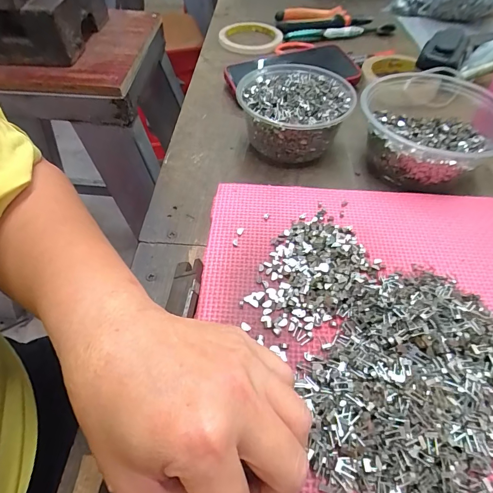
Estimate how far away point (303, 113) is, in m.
0.34
